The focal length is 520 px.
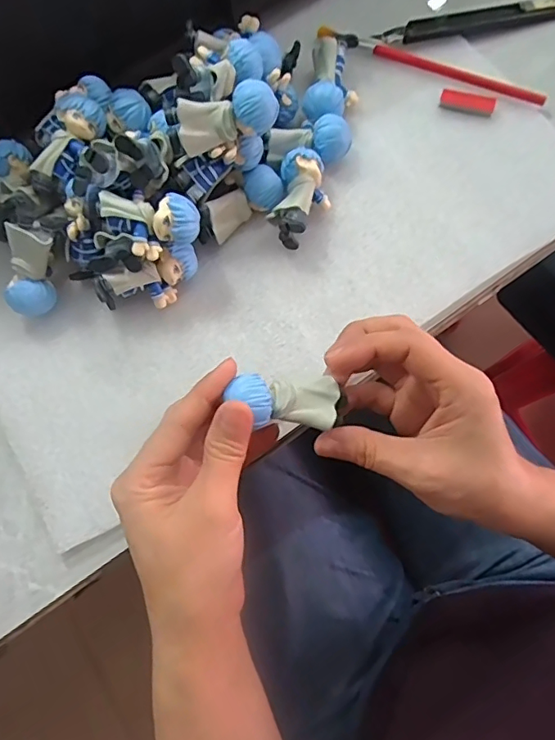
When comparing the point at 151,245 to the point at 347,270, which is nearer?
the point at 151,245

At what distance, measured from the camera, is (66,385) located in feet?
1.051

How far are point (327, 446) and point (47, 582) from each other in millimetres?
177

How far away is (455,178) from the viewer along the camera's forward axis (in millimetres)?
341

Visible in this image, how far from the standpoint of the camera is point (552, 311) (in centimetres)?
52.6

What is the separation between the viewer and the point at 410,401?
279 mm

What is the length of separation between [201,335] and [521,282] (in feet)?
1.211

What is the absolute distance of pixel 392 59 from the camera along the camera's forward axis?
0.368 meters

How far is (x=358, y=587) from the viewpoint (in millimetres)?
436

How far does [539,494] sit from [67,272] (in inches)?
11.93

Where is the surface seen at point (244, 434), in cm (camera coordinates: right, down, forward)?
(-1.5, 3.0, 23.8)

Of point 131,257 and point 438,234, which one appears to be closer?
point 131,257

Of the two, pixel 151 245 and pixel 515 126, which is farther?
pixel 515 126

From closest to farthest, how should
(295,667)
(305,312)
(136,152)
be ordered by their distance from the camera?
(136,152) → (305,312) → (295,667)

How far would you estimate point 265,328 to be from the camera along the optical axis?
322 millimetres

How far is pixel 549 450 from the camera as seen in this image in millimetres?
881

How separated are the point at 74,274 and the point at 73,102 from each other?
10.0 cm

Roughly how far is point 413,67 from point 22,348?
33.0 cm

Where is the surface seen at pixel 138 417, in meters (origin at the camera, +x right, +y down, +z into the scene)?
(-0.084, 0.029, 0.311)

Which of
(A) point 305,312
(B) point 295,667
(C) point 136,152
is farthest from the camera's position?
(B) point 295,667

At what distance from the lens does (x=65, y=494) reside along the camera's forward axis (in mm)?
296

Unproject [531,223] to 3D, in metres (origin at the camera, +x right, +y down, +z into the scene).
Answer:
(0.160, -0.093, 0.325)

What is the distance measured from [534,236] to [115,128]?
26.9 centimetres
